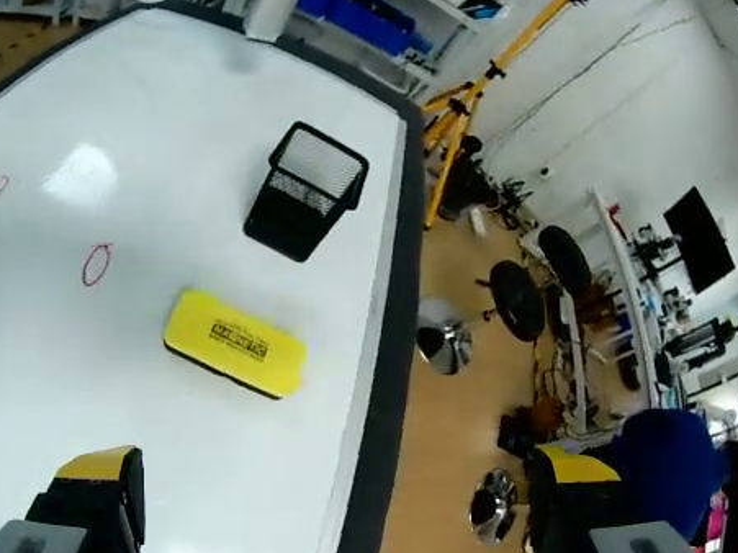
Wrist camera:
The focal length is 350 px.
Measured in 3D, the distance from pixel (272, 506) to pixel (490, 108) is 2.64 m.
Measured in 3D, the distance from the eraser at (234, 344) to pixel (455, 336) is 1.39 m.
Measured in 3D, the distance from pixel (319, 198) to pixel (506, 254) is 2.25 m.
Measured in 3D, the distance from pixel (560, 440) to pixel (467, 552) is 0.77 m.
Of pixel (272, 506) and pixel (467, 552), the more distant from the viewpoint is pixel (467, 552).
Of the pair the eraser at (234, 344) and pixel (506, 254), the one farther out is pixel (506, 254).
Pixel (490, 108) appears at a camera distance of 2.22 m.
